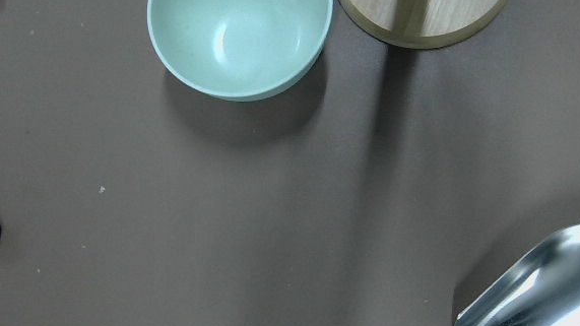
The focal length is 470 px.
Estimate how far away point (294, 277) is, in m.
0.36
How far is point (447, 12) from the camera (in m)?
0.36
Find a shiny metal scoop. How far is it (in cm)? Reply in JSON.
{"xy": [561, 322], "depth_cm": 32.4}
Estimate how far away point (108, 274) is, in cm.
37.7
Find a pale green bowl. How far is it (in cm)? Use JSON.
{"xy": [238, 30], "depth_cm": 38.1}
